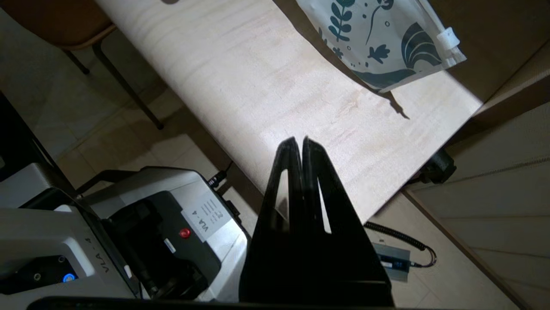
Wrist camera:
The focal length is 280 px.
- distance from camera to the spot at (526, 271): 781 mm
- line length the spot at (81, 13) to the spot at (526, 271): 1366 mm
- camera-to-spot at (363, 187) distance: 245 mm
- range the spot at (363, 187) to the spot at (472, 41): 195 mm
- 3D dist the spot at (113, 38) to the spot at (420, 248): 1554 mm
